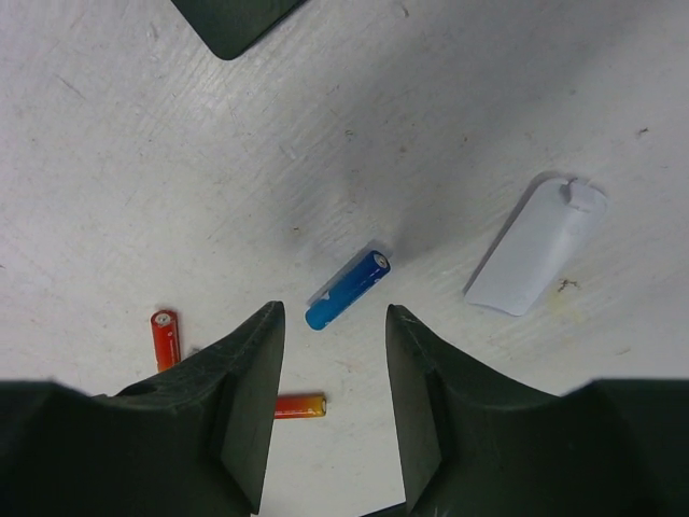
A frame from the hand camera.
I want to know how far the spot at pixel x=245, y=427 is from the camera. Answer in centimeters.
8.7
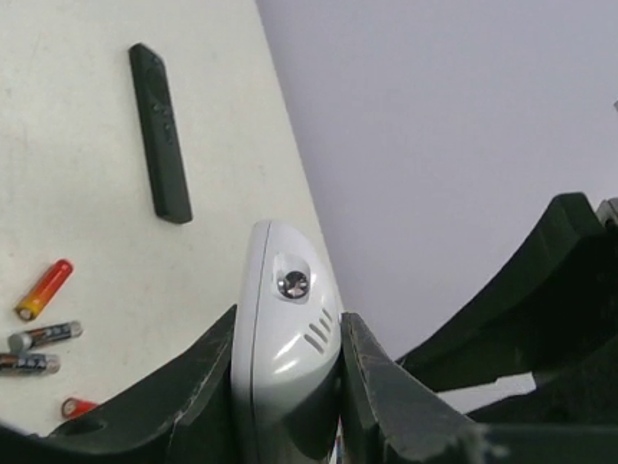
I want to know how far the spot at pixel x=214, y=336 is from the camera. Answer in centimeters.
11.9
